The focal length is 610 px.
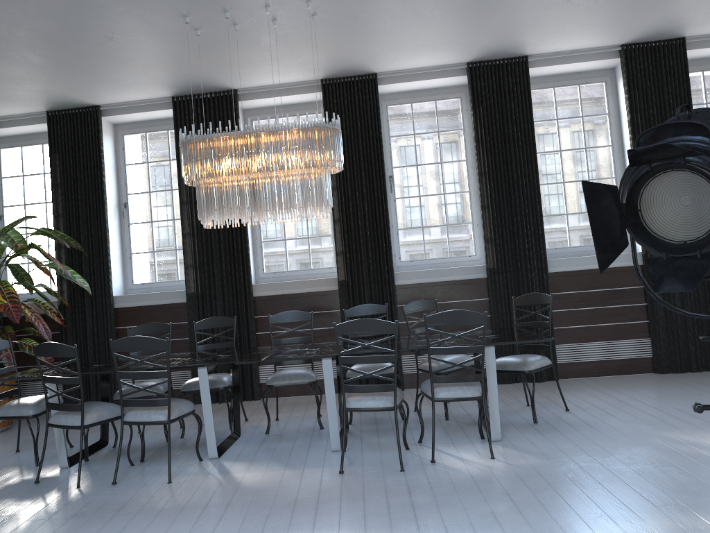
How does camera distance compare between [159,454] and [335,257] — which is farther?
[335,257]

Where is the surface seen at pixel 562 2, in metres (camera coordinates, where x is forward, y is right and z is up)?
(5.04, 1.70, 1.96)

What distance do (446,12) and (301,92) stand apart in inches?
81.1

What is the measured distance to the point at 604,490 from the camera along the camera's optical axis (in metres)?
3.22

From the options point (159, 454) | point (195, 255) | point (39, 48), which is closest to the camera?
point (159, 454)

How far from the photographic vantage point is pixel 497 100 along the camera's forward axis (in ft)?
20.8

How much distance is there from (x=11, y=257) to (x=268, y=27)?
3480 mm

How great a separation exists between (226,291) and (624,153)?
448 cm

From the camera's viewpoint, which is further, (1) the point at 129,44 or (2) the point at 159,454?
(1) the point at 129,44

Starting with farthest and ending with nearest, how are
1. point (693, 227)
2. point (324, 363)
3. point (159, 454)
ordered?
point (159, 454)
point (324, 363)
point (693, 227)

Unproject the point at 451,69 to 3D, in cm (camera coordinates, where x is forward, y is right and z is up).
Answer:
(645, 102, 180)

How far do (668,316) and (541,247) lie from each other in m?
1.39

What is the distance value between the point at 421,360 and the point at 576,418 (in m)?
1.96

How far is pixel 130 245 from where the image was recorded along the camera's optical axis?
279 inches

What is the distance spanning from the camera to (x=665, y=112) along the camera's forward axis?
6.14 meters

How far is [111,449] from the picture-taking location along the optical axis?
4.92 m

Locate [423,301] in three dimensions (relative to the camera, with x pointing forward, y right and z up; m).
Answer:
(5.53, 0.61, -0.54)

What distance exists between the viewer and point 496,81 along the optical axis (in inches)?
249

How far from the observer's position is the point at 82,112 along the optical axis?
22.1 ft

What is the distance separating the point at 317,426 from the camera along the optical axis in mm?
5106

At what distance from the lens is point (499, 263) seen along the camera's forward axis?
6.24 meters

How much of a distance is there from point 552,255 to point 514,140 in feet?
4.31

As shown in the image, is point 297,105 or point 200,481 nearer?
point 200,481
